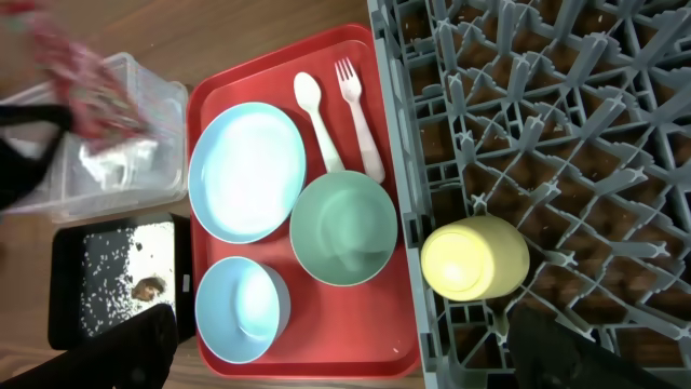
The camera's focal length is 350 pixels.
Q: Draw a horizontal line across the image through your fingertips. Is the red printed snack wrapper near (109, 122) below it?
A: no
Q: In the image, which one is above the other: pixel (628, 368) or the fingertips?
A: the fingertips
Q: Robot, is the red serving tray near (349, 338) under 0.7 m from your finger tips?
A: yes
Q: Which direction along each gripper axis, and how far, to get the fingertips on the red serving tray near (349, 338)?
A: right 0.007 m, down 0.240 m, forward 0.217 m
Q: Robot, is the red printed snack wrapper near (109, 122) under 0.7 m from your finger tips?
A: yes
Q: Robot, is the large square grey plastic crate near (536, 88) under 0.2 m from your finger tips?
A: no
